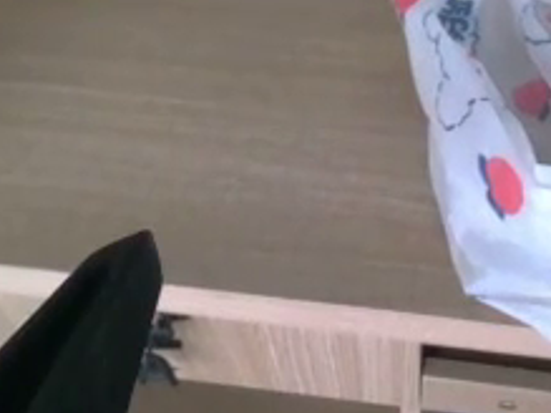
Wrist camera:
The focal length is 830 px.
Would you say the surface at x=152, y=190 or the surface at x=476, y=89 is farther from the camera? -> surface at x=152, y=190
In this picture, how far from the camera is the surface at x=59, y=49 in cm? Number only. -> 56.1
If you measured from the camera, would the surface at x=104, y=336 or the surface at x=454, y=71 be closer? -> surface at x=104, y=336
